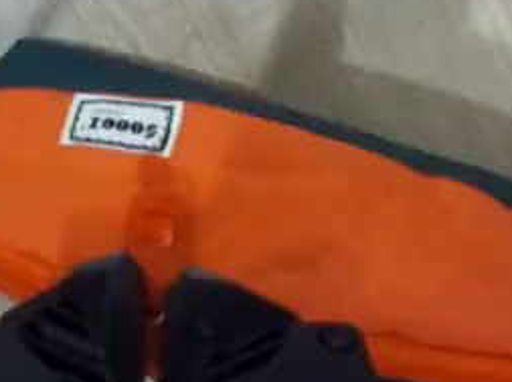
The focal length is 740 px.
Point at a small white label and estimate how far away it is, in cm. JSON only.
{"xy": [122, 124], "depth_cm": 23.8}
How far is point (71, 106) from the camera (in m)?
0.24
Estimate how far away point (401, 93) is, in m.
0.26
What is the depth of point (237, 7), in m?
0.26
